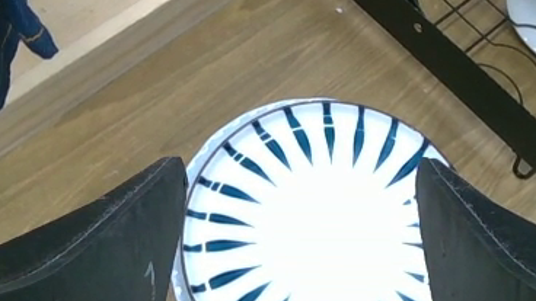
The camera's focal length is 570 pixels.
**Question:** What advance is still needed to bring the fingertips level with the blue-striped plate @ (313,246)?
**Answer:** Approx. 92 mm

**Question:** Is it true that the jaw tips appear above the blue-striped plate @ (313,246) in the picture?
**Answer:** Yes

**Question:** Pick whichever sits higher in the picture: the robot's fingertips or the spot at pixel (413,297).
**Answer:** The robot's fingertips

